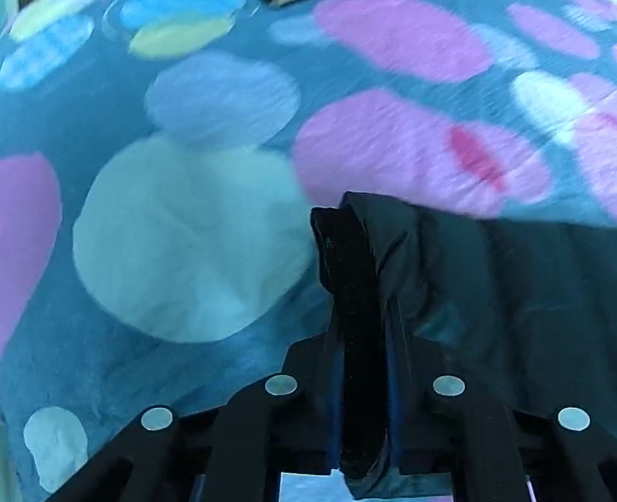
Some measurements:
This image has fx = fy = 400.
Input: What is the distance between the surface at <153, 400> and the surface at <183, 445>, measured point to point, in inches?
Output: Roughly 2.7 inches.
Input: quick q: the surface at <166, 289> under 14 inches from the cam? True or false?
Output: True.
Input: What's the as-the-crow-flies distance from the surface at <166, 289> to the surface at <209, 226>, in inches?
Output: Roughly 1.4 inches.
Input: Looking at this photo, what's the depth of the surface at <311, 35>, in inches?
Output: Roughly 11.2 inches.
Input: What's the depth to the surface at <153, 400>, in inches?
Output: Roughly 5.1 inches.
